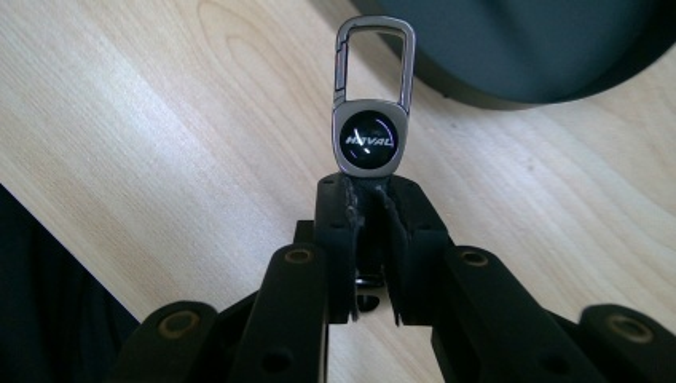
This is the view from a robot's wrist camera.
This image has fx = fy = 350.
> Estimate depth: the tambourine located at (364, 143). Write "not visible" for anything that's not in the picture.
not visible
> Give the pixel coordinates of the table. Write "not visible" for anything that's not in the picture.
(160, 120)
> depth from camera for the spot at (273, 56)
The camera is 17.4 cm from the spot at (273, 56).
